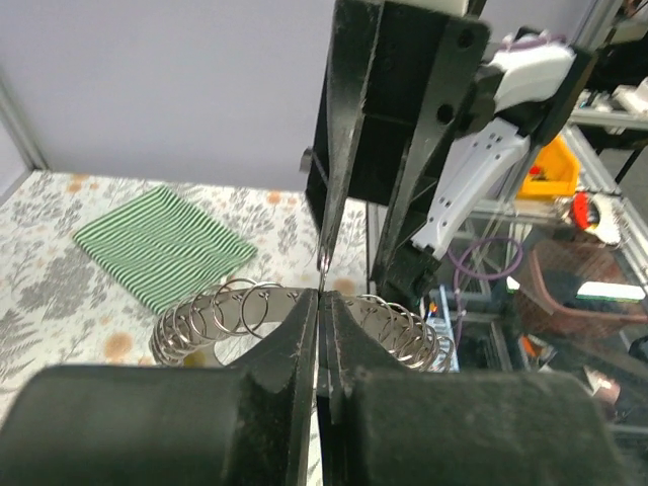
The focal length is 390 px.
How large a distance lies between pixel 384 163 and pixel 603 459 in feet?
0.65

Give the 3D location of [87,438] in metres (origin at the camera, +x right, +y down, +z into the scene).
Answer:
(-0.018, 0.015, 0.030)

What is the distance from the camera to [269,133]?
788mm

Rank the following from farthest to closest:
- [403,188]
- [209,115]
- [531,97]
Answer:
1. [209,115]
2. [531,97]
3. [403,188]

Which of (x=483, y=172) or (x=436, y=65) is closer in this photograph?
(x=436, y=65)

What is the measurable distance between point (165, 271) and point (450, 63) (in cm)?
59.3

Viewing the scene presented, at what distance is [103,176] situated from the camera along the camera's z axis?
82.3 centimetres

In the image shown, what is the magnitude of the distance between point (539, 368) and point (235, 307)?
598mm

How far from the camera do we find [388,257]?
161mm

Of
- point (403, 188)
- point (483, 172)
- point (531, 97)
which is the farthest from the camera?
point (483, 172)

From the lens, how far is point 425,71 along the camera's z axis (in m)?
0.19

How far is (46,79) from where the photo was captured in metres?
0.73

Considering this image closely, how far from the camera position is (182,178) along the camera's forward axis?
2.889 feet

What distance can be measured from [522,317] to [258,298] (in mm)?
630

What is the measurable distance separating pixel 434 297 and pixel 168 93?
0.62m

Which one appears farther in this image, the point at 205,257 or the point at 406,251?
the point at 205,257

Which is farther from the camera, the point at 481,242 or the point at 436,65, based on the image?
the point at 481,242

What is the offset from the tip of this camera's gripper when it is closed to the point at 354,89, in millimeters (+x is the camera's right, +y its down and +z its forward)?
(16, -89, 25)

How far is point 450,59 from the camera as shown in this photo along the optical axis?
0.17m

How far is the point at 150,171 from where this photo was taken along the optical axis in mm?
869

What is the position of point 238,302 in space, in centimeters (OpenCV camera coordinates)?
(-3.3, 2.0, 14.8)

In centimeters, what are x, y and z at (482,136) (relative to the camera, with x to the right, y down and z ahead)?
(20.3, -14.6, 50.8)

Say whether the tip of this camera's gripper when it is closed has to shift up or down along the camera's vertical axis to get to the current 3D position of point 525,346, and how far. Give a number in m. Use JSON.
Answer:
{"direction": "down", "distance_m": 0.138}

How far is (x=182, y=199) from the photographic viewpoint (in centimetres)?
76.3

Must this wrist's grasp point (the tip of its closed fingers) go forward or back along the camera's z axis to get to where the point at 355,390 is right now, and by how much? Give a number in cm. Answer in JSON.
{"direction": "back", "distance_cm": 11.5}

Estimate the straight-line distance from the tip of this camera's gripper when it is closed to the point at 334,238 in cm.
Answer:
2.8

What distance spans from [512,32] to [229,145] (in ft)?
1.82
